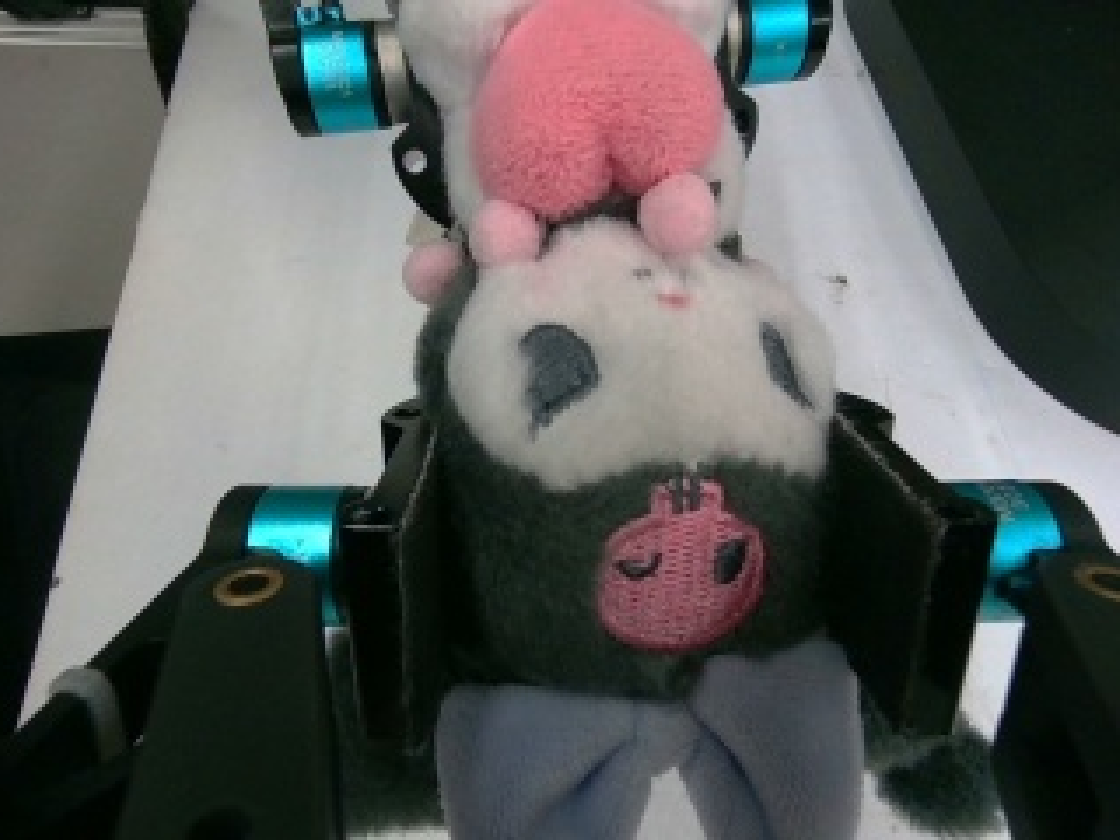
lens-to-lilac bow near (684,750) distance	0.069 m.
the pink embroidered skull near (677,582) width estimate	0.015 m.
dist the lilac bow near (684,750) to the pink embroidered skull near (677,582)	0.016 m.
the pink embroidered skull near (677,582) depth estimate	0.065 m.
